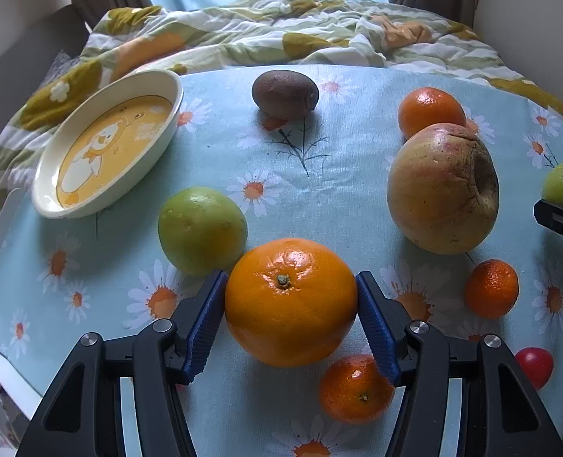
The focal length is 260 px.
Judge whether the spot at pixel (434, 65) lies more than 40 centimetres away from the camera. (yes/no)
Yes.
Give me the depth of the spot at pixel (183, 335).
Maybe 7.5 centimetres.
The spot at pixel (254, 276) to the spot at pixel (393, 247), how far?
Straight line: 9.7 centimetres.
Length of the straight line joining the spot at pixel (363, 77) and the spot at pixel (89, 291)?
~32.7 centimetres
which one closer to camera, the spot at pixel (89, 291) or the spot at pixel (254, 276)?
It's the spot at pixel (254, 276).
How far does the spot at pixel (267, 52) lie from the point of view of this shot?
I'd estimate 56.8 centimetres.
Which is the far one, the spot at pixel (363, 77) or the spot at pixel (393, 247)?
The spot at pixel (363, 77) is deeper.
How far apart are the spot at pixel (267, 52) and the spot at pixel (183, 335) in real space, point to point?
Looks like 68.7 centimetres.
